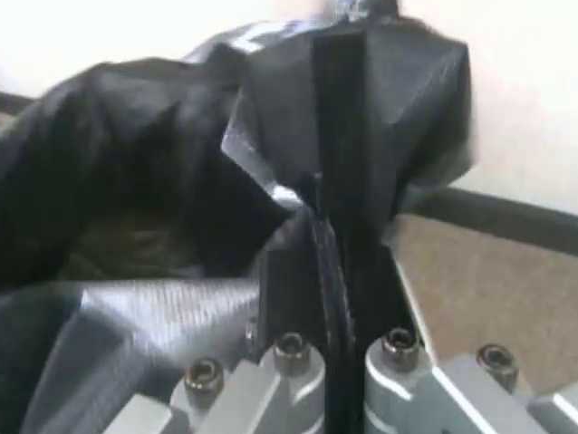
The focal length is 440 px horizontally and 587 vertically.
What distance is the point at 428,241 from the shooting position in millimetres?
641

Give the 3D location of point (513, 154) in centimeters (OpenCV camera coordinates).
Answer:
(26.2, -5.5, 51.7)

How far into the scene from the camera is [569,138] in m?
0.47

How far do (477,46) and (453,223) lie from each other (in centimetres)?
25.0

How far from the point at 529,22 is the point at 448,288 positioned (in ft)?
0.95

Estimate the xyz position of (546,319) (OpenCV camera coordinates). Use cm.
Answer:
(33.4, 10.0, 57.0)

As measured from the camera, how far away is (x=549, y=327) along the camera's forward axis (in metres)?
0.56

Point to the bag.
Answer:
[334, 111]

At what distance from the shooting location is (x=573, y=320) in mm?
563

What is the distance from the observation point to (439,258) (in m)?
0.63

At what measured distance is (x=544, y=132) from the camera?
47.8 cm

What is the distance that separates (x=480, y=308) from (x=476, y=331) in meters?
0.03

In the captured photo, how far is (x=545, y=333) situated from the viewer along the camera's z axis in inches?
22.13

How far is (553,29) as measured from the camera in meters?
0.40

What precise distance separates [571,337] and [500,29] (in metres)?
0.32
